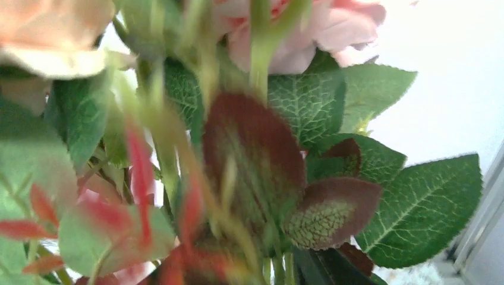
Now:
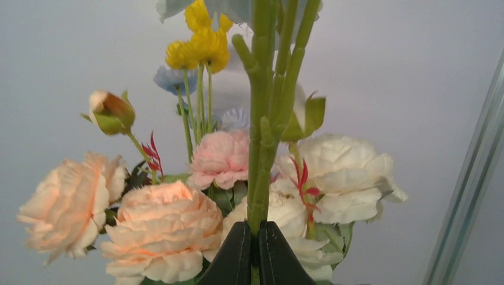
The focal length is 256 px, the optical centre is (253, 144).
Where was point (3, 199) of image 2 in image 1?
out of view
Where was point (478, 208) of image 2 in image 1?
out of view
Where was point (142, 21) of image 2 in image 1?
out of view
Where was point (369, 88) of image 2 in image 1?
out of view
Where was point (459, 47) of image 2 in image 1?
out of view
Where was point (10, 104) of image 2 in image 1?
out of view
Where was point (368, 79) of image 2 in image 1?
out of view
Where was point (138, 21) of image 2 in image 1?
out of view
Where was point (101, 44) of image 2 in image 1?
out of view
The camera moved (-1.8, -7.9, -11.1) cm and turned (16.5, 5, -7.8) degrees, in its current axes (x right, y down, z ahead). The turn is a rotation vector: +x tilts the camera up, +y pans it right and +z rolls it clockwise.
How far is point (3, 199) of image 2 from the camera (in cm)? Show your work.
Same point in image 1: out of view, so can't triangulate
Depth by eye ≈ 50.8 cm
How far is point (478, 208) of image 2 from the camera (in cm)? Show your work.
Same point in image 1: out of view, so can't triangulate
Depth by eye ≈ 43.3 cm
